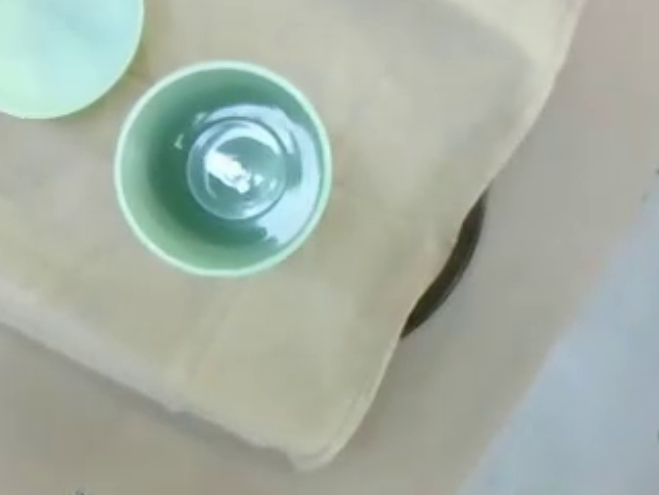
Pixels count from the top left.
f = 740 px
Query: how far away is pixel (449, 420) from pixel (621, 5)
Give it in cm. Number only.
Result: 30.6
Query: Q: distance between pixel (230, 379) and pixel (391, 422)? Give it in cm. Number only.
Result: 11.4
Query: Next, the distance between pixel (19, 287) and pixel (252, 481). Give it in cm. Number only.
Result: 20.1
